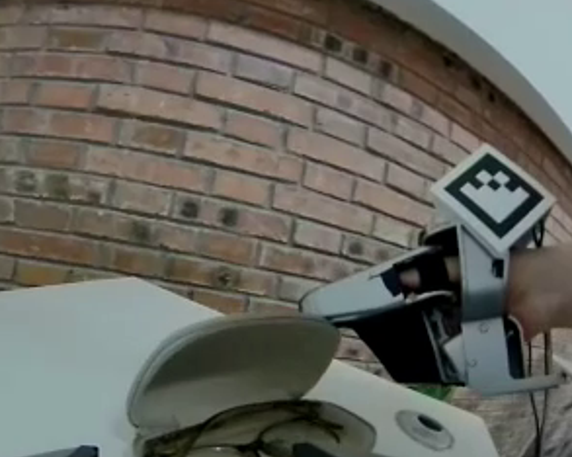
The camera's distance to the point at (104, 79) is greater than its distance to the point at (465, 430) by 0.203 metres.
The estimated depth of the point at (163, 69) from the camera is 0.519 metres.
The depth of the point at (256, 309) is 0.605 metres.
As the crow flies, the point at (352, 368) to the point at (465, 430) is 0.158 metres.
